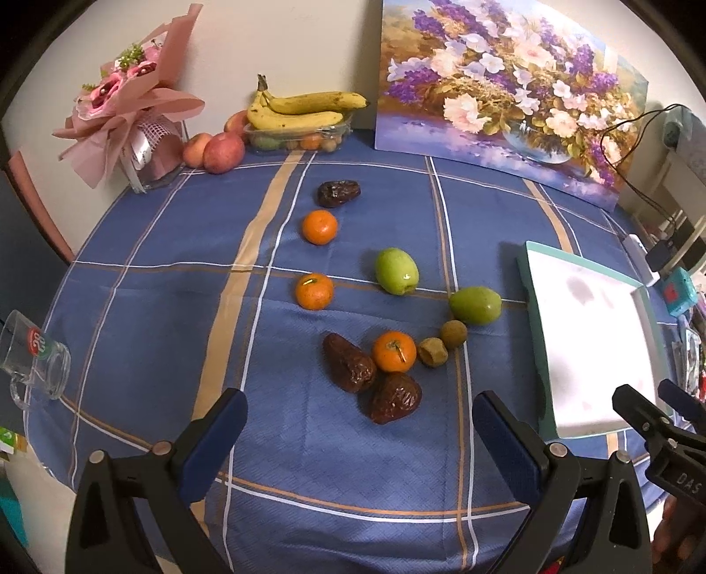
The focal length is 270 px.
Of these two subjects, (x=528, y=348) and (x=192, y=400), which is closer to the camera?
(x=192, y=400)

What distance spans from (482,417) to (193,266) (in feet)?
1.04

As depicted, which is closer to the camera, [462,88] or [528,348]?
[528,348]

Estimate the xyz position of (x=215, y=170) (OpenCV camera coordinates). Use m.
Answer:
(-0.235, -0.233, 0.364)

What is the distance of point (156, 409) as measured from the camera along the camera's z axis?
19.3 centimetres

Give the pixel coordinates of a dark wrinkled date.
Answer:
[394, 398]

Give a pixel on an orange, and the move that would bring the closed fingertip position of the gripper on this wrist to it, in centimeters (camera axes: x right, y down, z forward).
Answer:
(394, 351), offset (2.9, -0.3, 7.6)

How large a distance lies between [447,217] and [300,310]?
8.67 inches

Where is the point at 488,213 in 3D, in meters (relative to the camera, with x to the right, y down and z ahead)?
(0.186, -0.135, 0.332)

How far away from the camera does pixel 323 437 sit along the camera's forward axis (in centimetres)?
19.5

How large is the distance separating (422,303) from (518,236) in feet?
0.62

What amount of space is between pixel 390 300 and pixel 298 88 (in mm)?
438

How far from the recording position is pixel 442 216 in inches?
12.71

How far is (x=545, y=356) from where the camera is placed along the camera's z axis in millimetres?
204

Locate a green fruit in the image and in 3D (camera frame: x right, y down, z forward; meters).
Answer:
[475, 305], at (0.108, -0.004, 0.230)

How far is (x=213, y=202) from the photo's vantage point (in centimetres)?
33.5

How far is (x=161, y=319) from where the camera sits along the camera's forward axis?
0.24 metres

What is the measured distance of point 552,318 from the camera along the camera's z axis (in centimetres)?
25.3

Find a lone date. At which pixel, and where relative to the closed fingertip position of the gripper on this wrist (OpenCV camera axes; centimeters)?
(339, 192), offset (-2.1, -17.9, 18.0)

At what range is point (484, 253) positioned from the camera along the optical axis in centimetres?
29.6

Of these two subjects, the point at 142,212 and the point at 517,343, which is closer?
the point at 517,343
